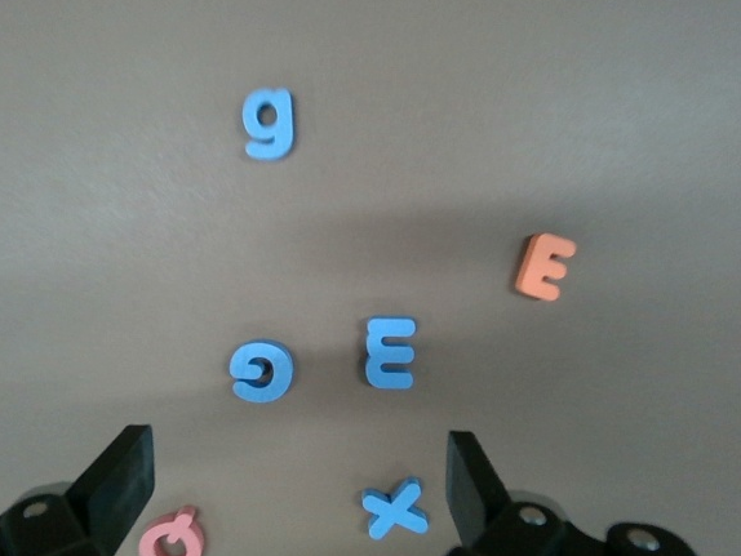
Q1. If a wipe transition reveals the image starting from the left edge, is the gripper revealed after or before the small red letter @ (538, 266)?
(a) after
(b) before
A1. b

Q2. If the small red letter @ (538, 266) tows the blue X-shaped letter @ (393, 510) behind it, which way is the pair heading in the image, left or right?
(a) left
(b) right
A2. b

Q3. Which direction, left or right, would the blue X-shaped letter @ (393, 510) travel in this view if relocated to the gripper's other side?
(a) left
(b) right
A3. a

